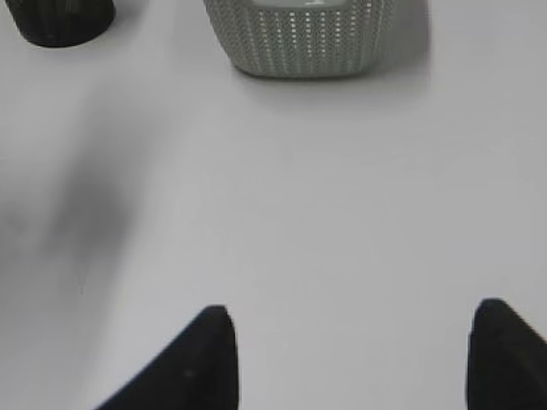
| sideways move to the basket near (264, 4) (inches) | left by 2.1 |
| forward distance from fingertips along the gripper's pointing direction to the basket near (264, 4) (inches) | 13.8 |
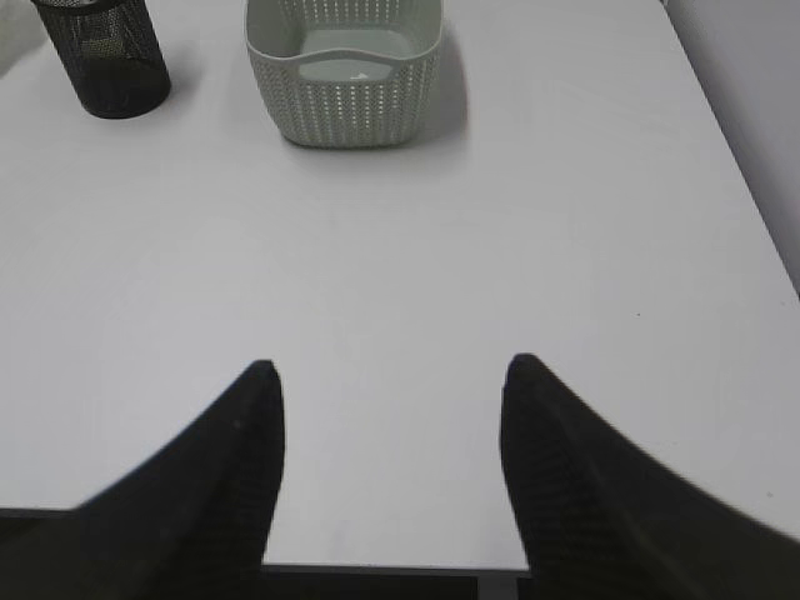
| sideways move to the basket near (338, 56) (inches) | left by 1.4 |
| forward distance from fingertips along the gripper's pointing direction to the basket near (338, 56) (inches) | 14.4 |
